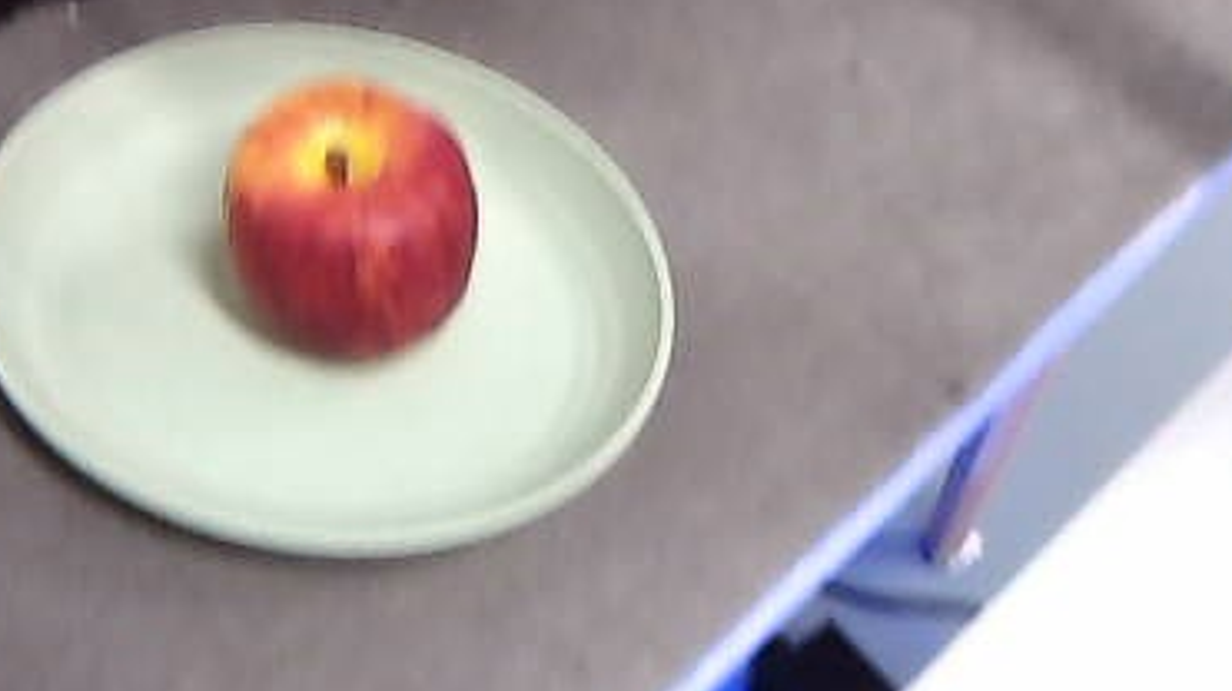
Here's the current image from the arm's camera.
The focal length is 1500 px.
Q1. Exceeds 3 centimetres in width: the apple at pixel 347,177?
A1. Yes.

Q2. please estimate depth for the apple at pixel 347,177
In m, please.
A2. Depth: 0.408 metres.

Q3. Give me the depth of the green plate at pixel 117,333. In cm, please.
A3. About 42.9 centimetres.

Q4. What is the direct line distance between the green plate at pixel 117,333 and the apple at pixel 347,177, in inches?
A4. ~3.3 inches

